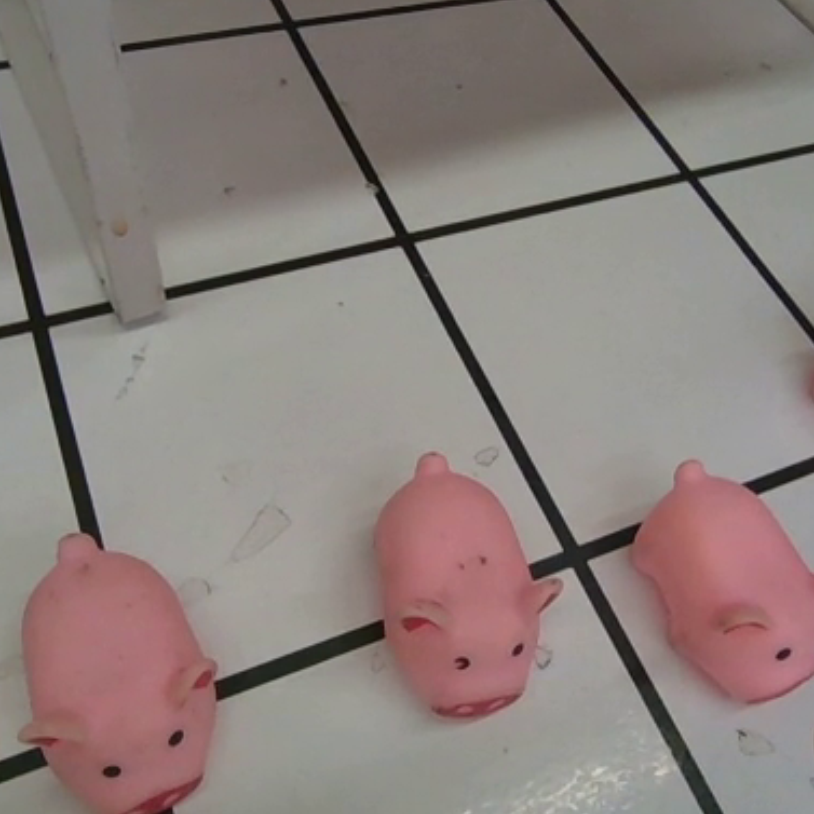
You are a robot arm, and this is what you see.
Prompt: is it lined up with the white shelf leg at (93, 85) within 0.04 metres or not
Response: no

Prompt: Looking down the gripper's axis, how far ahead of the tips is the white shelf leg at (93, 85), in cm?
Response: Estimated 9 centimetres.

